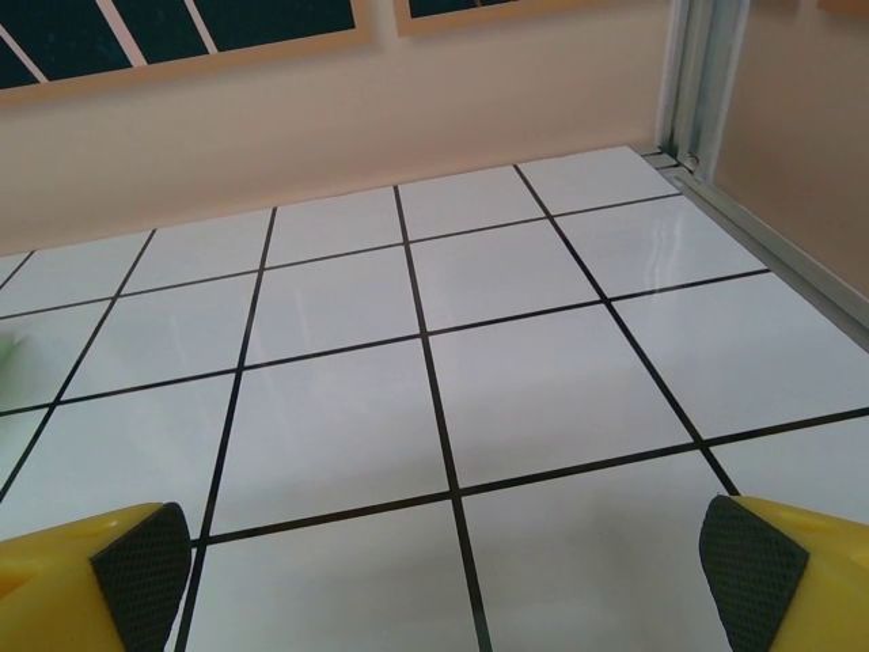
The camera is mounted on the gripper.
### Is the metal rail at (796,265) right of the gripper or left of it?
right

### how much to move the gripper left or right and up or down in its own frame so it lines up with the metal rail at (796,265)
0.199 m to the right and 0.027 m down

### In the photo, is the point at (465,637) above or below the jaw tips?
below

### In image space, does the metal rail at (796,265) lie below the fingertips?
no

